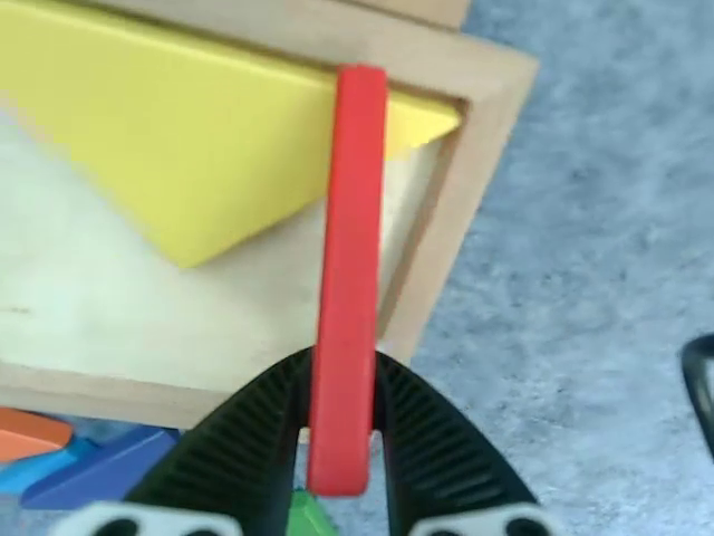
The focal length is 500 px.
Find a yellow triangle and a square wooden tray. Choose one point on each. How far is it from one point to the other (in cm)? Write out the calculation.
Yellow triangle: pixel (191, 144), depth ≈ 9.6 cm
Square wooden tray: pixel (468, 202), depth ≈ 10.7 cm
Offset in the image plane ≈ 5.6 cm
Depth offset = 10.7 − 9.6 = 1.1 cm
Distance = √(offset in the image plane² + depth offset²) = √(5.6² + 1.1²) = 5.7 cm
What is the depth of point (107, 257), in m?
0.120
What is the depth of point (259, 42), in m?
0.087
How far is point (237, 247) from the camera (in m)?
0.119
